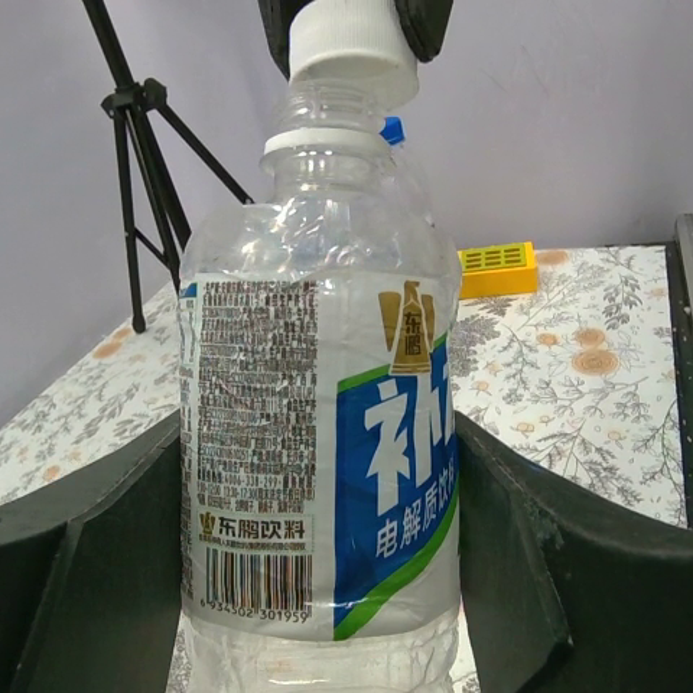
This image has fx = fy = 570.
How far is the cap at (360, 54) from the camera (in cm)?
12.5
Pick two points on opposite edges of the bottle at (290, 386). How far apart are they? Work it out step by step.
True size: about 5.4 cm
Opposite edges: (182, 386), (448, 386)
Size in pixels = 448 - 182 = 266 px
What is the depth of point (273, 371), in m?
0.104
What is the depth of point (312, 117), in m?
0.122
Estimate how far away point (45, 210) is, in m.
0.746
